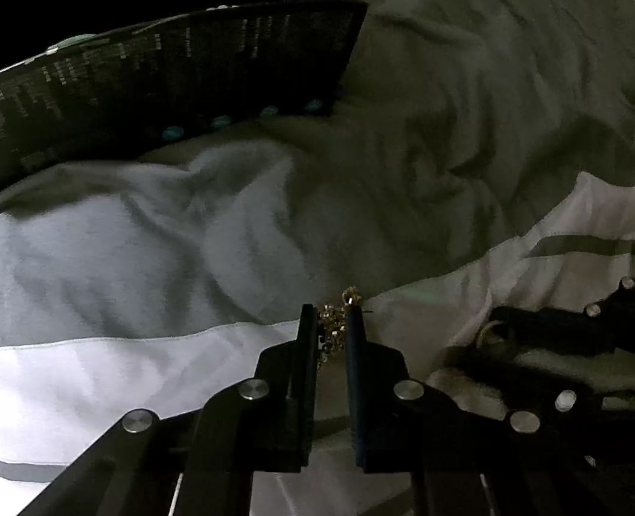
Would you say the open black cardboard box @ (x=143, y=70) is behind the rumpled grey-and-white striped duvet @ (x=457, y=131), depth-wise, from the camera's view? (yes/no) No.
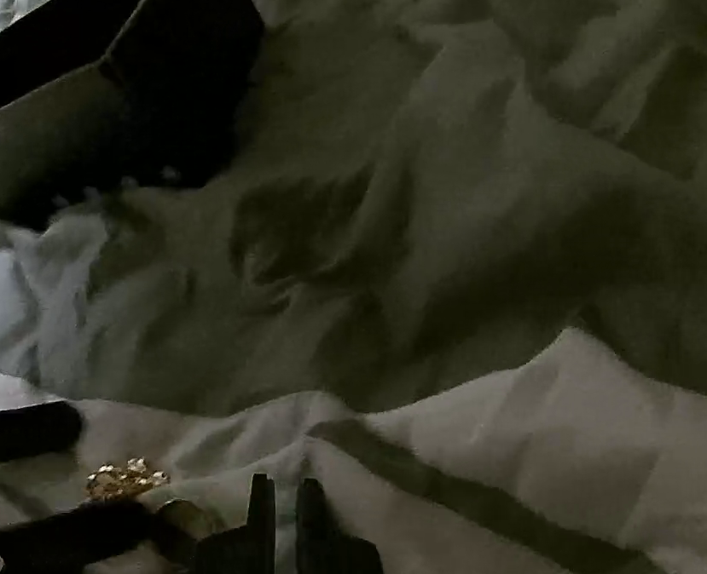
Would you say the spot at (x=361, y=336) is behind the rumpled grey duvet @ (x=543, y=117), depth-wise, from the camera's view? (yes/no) Yes.
